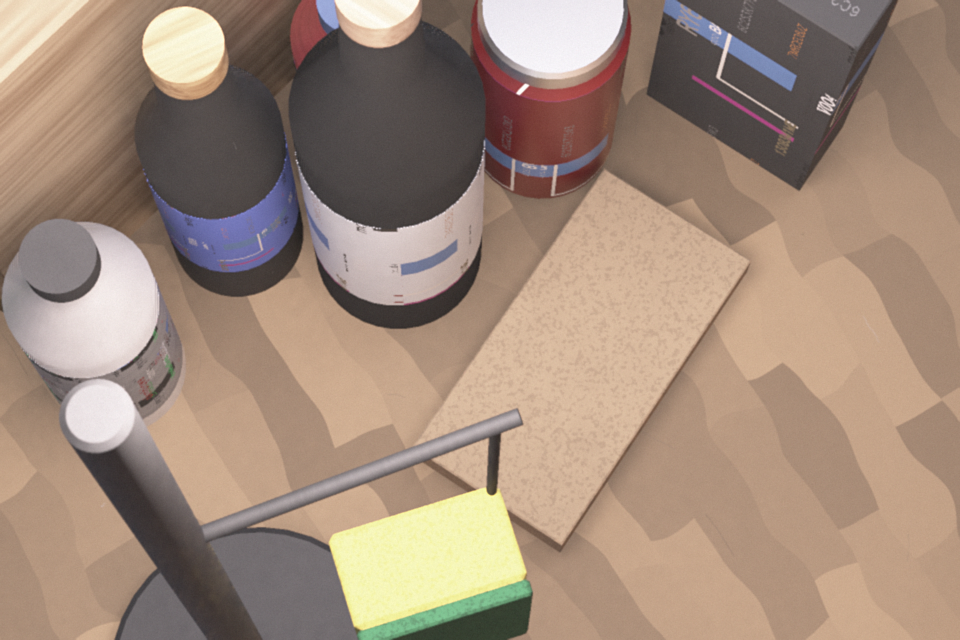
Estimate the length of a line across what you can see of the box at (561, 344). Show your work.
Actual size ≈ 7.9 cm
Endpoints: (508, 309), (656, 407)
Apparent size = √((656 - 508)² + (407 - 309)²) = 178 px
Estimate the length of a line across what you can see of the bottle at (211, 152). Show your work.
Actual size ≈ 5.8 cm
Endpoints: (146, 176), (282, 126)
Apparent size = √((282 - 146)² + (176 - 126)²) = 145 px
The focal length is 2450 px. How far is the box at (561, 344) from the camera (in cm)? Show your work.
Depth = focal length · actual size / apparent size = 2450 · 7.9 / 178 = 108.7 cm
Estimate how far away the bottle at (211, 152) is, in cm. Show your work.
Depth = focal length · actual size / apparent size = 2450 · 5.8 / 145 = 98.0 cm
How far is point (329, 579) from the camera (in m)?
1.068
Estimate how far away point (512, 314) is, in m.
1.094
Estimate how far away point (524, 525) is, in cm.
108.0
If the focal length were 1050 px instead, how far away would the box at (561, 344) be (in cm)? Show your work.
Depth = focal length · actual size / apparent size = 1050 · 7.9 / 178 = 46.6 cm
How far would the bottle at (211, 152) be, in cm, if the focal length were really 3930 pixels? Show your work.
Depth = focal length · actual size / apparent size = 3930 · 5.8 / 145 = 157.2 cm
